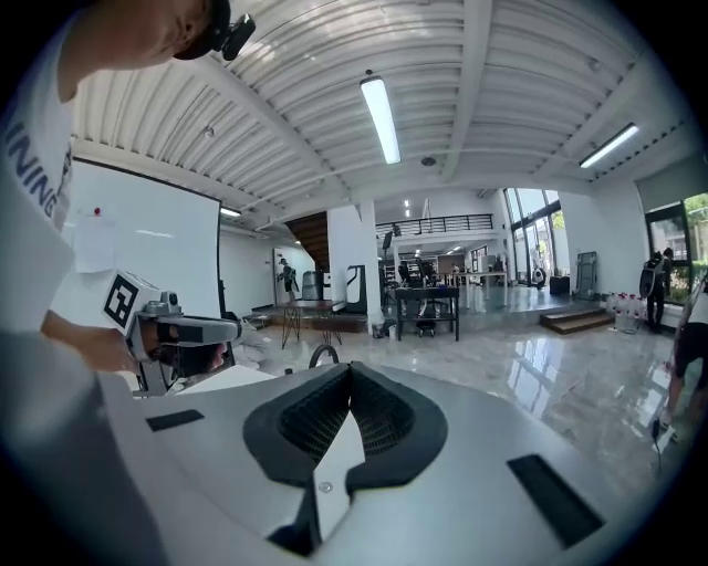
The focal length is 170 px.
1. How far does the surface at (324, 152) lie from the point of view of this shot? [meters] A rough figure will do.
2.1 metres
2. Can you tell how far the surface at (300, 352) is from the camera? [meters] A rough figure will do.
2.5 metres
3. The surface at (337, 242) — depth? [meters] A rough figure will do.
3.8 metres
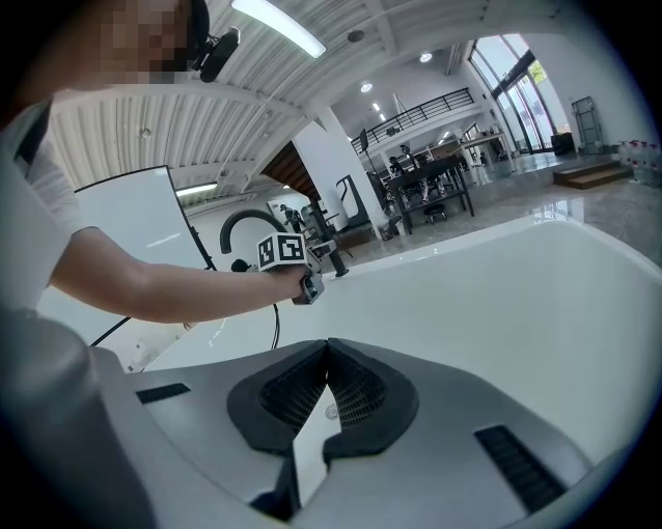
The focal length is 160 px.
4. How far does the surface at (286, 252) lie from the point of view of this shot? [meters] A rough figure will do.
0.3 metres
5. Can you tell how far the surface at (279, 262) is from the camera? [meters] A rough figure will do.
0.3 metres
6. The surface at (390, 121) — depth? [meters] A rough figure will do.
5.4 metres
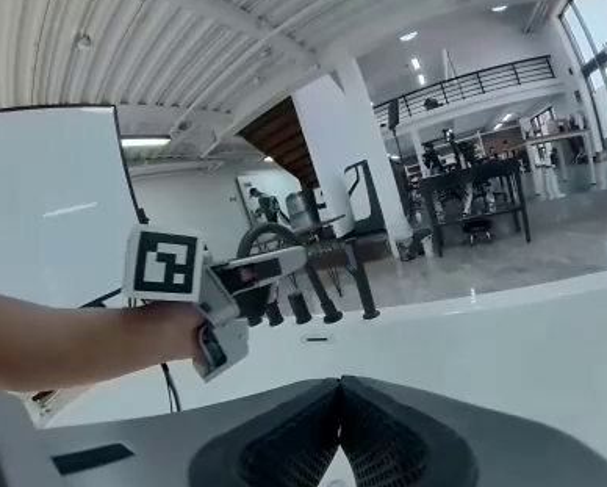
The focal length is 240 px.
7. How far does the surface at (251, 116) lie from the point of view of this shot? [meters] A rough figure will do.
3.7 metres
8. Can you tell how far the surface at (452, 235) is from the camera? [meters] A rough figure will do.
2.6 metres
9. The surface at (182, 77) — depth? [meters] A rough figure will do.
2.5 metres
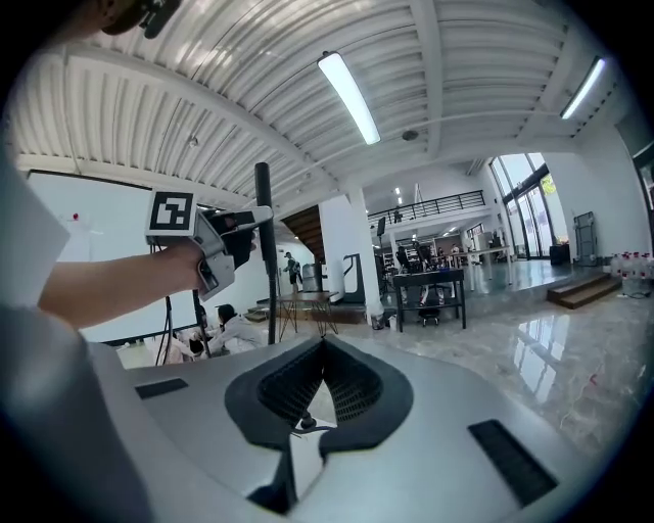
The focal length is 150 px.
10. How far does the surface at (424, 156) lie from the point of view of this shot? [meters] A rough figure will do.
2.2 metres
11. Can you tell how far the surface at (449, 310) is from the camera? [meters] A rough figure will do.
2.1 metres
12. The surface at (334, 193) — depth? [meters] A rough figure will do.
3.1 metres
